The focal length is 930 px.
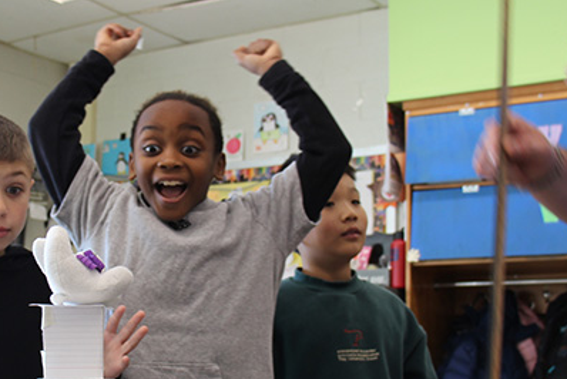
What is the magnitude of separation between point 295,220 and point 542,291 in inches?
127

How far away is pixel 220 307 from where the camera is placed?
1633 millimetres

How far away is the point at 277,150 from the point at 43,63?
1.83 meters

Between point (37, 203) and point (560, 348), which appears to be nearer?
point (560, 348)

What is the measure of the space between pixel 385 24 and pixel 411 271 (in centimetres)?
159

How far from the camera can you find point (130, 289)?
1.62 m

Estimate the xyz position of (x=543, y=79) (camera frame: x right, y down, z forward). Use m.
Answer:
(1.14, -0.48, 4.15)

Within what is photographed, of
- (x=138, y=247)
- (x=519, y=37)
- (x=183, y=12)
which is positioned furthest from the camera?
(x=183, y=12)

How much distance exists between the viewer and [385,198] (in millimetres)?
4872

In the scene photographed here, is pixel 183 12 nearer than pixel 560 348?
No

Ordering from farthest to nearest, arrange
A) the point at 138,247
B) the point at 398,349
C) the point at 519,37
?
1. the point at 519,37
2. the point at 398,349
3. the point at 138,247

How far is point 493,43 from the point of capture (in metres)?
4.28

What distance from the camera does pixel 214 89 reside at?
584cm

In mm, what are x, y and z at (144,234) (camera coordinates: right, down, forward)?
(-253, 82, 1678)

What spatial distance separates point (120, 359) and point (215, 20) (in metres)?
4.48

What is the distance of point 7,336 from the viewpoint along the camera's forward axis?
5.72ft

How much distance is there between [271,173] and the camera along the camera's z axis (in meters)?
5.57

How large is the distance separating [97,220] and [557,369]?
9.92ft

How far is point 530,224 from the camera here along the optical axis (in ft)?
13.6

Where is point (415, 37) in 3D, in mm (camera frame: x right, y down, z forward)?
(629, -726, 4498)

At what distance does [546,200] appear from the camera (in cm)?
144

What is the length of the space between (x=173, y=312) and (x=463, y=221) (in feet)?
9.42

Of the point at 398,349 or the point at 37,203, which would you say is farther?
the point at 37,203
